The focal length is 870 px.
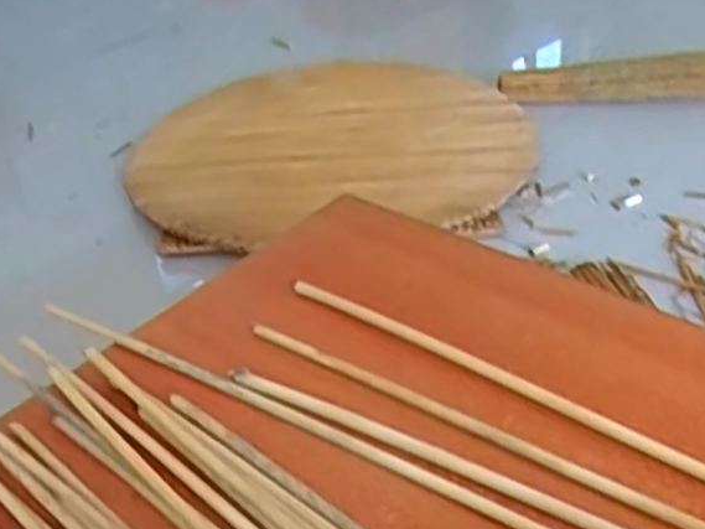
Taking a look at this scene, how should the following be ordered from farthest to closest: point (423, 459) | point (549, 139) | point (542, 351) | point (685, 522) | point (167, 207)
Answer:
point (549, 139) > point (167, 207) > point (542, 351) > point (423, 459) > point (685, 522)

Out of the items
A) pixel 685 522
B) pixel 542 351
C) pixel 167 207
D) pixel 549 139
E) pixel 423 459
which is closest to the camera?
pixel 685 522

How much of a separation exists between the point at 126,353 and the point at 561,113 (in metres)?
0.926

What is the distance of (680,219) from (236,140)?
1.989 feet

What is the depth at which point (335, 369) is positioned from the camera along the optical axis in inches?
21.41

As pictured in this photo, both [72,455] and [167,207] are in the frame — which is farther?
[167,207]

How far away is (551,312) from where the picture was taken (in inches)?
22.74

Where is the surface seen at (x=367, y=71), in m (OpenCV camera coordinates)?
(0.025, -0.329, 1.478)

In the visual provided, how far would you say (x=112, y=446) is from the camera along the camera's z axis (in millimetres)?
501

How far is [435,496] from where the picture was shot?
1.516 feet

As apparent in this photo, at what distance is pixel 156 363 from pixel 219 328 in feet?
0.169

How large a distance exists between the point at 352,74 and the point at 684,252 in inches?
26.72

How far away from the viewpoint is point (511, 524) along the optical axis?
0.445 m

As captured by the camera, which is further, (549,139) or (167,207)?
(549,139)

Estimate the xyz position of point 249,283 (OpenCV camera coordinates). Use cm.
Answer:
(-7.5, 1.4, 63.5)

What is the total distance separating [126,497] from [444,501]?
0.170 meters

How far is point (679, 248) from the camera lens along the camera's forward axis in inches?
40.25

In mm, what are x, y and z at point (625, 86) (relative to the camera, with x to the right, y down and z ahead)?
(418, -274, 1333)

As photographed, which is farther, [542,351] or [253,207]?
[253,207]

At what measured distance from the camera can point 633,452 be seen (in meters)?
0.473

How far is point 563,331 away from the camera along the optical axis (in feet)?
1.844

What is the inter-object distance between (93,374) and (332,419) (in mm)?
166

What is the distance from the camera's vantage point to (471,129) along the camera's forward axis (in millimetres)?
1259
